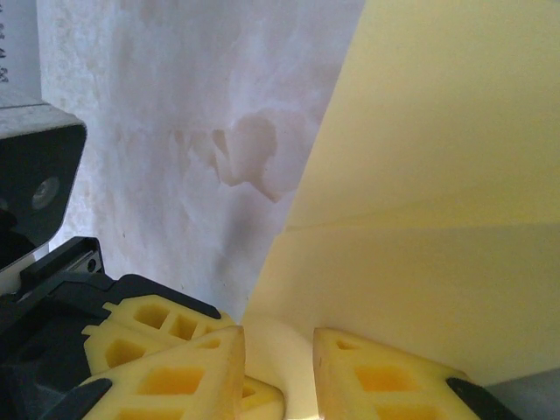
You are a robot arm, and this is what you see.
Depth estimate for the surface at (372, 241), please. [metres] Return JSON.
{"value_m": 0.073}
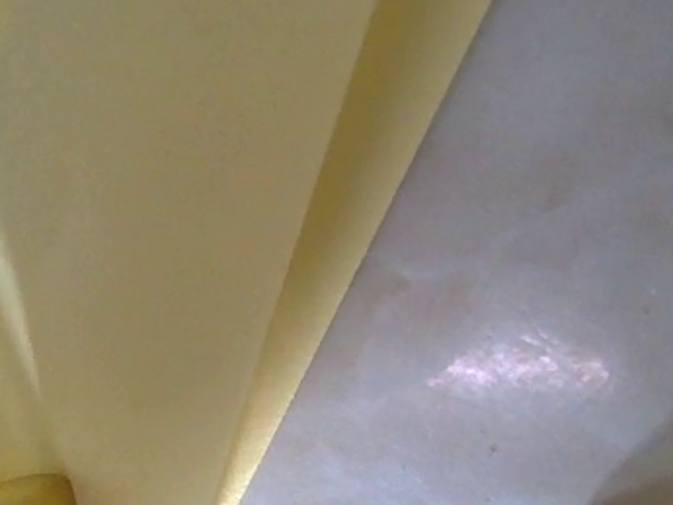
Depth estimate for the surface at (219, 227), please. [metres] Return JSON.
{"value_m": 0.076}
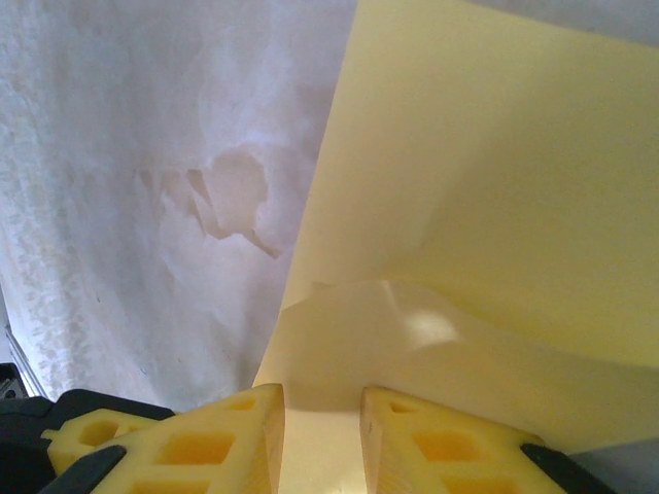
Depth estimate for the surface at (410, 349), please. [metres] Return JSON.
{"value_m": 0.078}
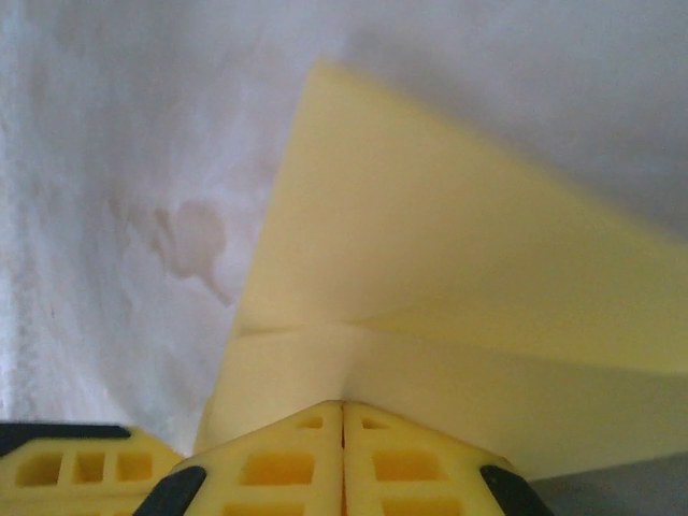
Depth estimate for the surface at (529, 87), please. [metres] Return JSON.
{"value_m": 0.062}
